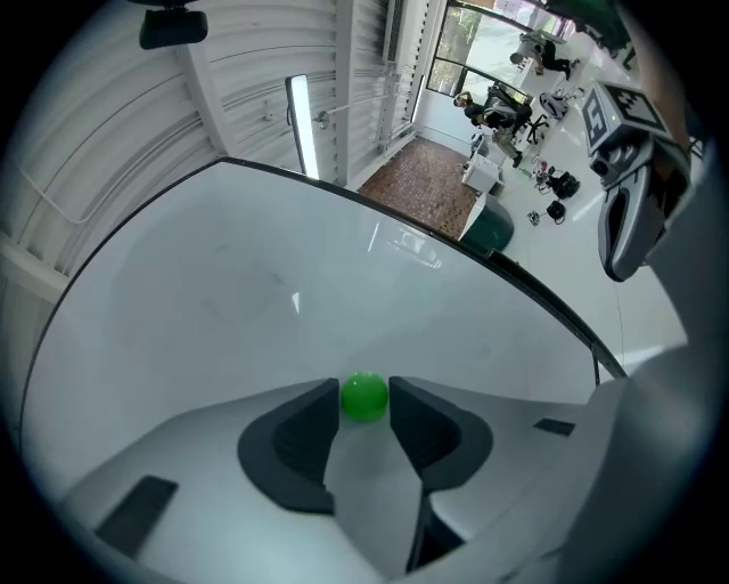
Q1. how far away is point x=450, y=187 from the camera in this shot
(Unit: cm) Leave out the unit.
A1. 368.5

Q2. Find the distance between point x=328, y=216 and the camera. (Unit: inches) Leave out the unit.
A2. 8.7

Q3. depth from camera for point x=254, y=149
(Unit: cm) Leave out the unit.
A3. 121.5

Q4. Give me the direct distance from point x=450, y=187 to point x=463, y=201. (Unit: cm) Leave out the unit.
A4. 51.2

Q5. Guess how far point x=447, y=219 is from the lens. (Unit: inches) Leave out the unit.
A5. 126.4

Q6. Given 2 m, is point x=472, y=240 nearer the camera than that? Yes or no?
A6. No.

